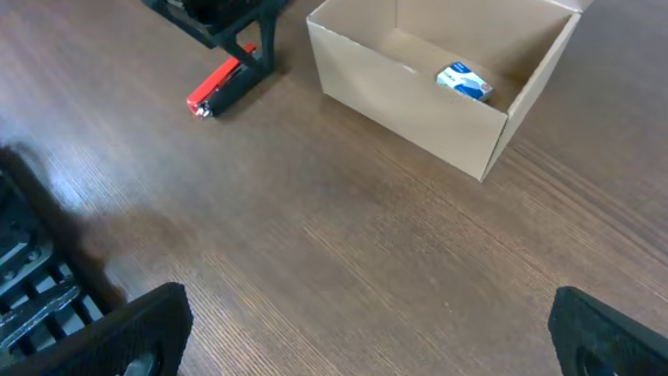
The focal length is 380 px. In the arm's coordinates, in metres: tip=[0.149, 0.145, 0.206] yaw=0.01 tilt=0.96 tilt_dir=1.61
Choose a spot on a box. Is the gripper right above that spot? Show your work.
Box: pixel (389, 34)
Spot straight below the gripper: (384, 359)
Error right in the picture ≈ 0.010 m
Error up in the picture ≈ 0.344 m
Picture right, in the arm's axes = (cos(yaw), sin(yaw)) = (cos(0.01), sin(0.01)) = (1.000, 0.010)
Picture up, in the arm's axes = (-sin(yaw), cos(yaw)) = (-0.010, 1.000)
Move = error right · picture right + error up · picture up = 0.010 · (1.000, 0.010) + 0.344 · (-0.010, 1.000) = (0.007, 0.344) m
Goal = tip + move = (0.149, 0.145) + (0.007, 0.344) = (0.156, 0.489) m
Length of the move = √(0.007² + 0.344²) = 0.344 m
Lined up (within 0.02 m)? 0.344 ≥ 0.02, so no
